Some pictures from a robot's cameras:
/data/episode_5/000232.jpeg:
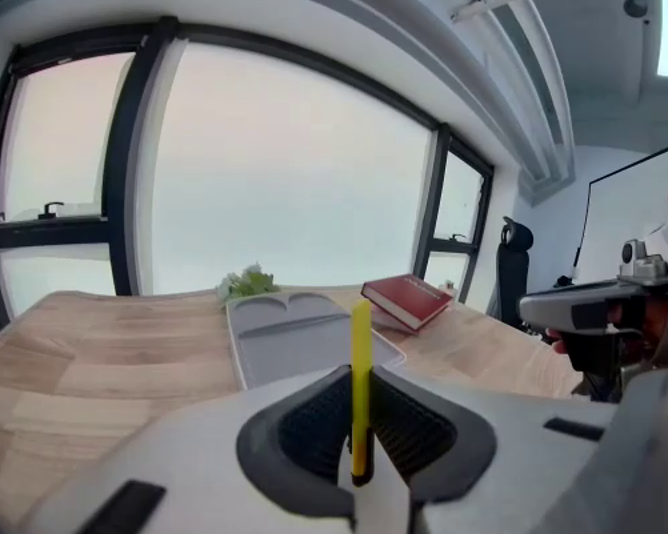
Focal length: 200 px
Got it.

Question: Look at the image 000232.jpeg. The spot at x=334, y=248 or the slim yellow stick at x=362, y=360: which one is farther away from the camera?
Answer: Comparing the slim yellow stick at x=362, y=360 and the spot at x=334, y=248, the more distant object is the spot at x=334, y=248.

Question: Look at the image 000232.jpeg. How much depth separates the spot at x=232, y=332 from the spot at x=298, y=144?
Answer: The spot at x=298, y=144 sits deeper in the scene than the spot at x=232, y=332, by 55.1 centimetres.

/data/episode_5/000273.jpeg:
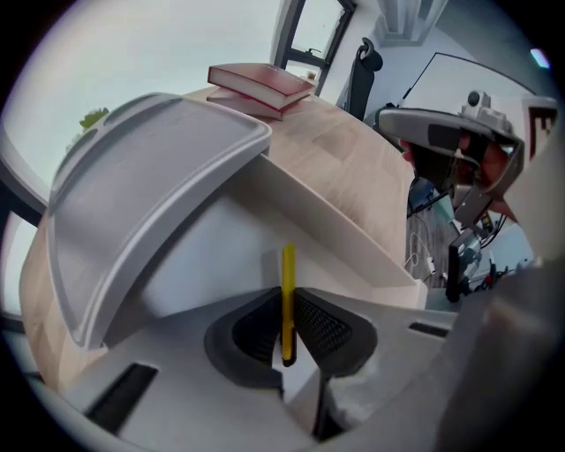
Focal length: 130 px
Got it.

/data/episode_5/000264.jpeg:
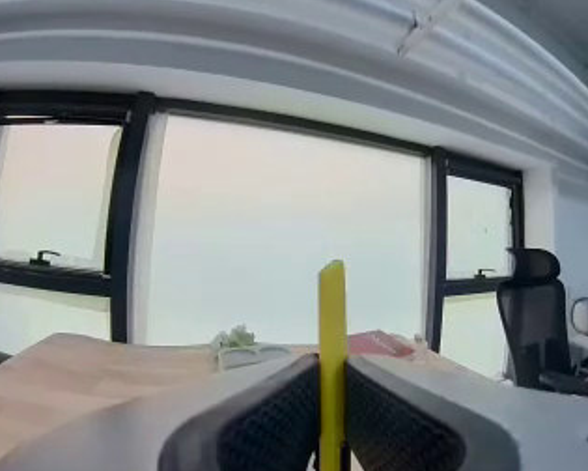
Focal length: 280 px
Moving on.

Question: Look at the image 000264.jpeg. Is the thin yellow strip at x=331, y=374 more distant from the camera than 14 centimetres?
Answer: No

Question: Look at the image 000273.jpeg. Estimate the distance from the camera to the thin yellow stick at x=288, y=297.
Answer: Looking through the camera, the thin yellow stick at x=288, y=297 is about 9.8 centimetres away.

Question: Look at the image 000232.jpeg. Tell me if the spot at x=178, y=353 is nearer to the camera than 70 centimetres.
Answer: Yes

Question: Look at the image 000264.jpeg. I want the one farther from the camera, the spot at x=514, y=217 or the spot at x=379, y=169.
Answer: Between the spot at x=514, y=217 and the spot at x=379, y=169, the one lying at greater depth is the spot at x=514, y=217.

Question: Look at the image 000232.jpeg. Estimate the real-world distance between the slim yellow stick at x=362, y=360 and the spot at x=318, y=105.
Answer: distance from the slim yellow stick at x=362, y=360 to the spot at x=318, y=105 is roughly 104.3 centimetres

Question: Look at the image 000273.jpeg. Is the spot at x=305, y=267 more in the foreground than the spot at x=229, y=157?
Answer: No

